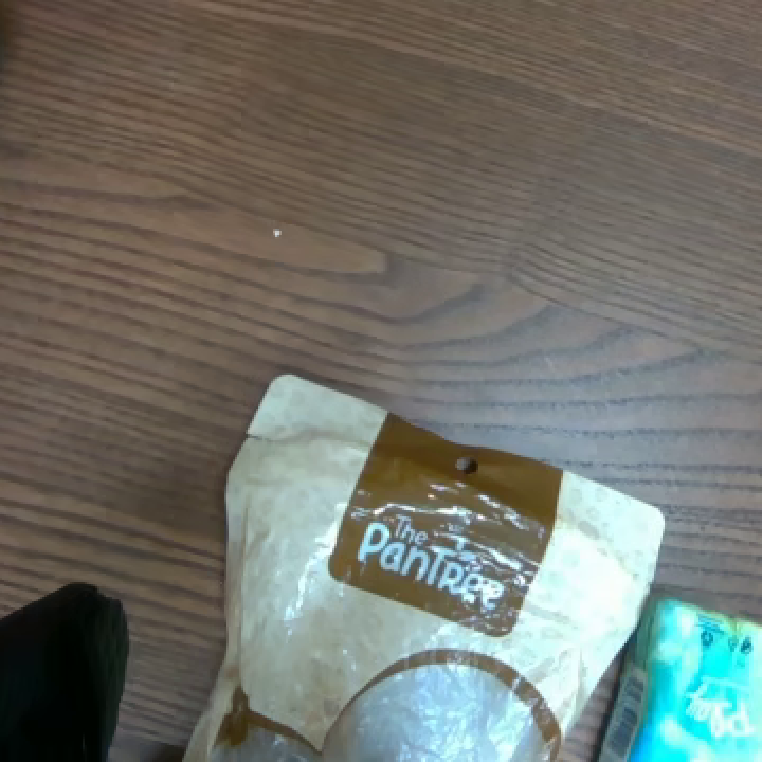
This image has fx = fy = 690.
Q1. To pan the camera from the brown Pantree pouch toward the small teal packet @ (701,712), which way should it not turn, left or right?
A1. Left.

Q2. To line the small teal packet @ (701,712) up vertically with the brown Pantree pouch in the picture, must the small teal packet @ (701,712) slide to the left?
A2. Yes.

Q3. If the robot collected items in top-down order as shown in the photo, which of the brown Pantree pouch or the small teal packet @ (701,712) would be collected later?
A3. The small teal packet.

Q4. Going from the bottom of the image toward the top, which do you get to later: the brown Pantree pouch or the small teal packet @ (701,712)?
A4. The brown Pantree pouch.

